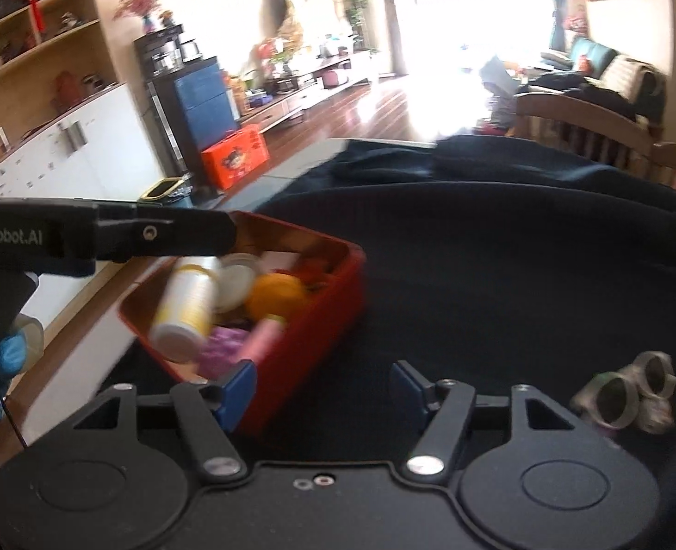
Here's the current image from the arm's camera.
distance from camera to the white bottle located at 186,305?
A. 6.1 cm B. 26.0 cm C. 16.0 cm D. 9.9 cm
B. 26.0 cm
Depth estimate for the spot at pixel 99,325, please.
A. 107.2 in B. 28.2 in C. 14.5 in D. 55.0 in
C. 14.5 in
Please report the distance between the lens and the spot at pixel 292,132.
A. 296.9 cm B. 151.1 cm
A. 296.9 cm
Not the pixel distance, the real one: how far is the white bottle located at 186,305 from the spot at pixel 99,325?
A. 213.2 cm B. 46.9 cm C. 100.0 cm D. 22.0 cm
D. 22.0 cm
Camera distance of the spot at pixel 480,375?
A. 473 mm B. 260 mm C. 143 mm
B. 260 mm
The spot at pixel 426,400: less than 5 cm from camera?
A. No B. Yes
A. No
